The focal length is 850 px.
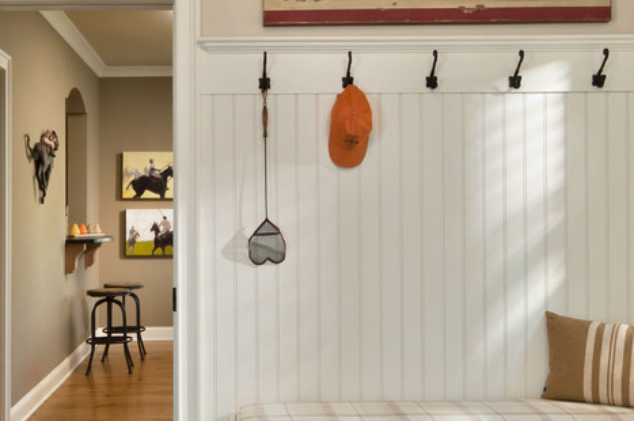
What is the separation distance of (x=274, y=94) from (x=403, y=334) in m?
0.99

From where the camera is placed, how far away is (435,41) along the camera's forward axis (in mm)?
3132

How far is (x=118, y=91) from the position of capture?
27.1 ft

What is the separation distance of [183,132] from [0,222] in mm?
1888

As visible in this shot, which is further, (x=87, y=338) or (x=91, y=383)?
(x=87, y=338)

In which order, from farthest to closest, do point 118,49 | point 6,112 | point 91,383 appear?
point 118,49 → point 91,383 → point 6,112

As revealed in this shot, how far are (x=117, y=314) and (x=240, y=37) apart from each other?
5512mm

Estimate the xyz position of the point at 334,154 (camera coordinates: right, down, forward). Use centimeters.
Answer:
(6, -20, 308)

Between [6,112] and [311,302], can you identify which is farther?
[6,112]

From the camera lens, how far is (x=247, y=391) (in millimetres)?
3062

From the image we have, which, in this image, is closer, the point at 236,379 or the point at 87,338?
the point at 236,379

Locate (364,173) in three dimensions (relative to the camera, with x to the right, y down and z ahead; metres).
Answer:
(0.17, -0.14, 3.12)

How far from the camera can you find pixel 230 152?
306 cm

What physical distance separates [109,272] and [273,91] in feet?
18.7

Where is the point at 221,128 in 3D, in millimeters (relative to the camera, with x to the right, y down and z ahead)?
(-347, -299, 3061)

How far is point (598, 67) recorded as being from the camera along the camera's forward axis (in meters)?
3.20

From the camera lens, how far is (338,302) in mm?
3105

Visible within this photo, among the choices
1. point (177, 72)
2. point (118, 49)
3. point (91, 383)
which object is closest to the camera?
point (177, 72)

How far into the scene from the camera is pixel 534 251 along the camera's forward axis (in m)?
3.18

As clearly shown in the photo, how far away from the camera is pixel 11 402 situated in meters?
4.75

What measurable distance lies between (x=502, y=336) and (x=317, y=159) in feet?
3.06

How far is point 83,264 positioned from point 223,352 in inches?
186

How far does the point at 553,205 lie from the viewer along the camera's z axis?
3.19m
